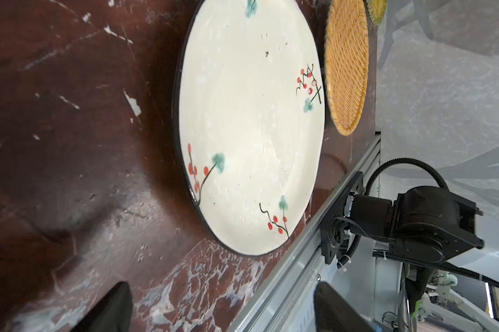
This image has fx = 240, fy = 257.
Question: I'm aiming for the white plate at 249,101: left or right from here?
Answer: right

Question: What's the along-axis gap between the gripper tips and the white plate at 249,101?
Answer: approximately 12.0cm

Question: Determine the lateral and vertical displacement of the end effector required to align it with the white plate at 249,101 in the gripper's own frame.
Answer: 2.0cm to the right / 4.4cm up

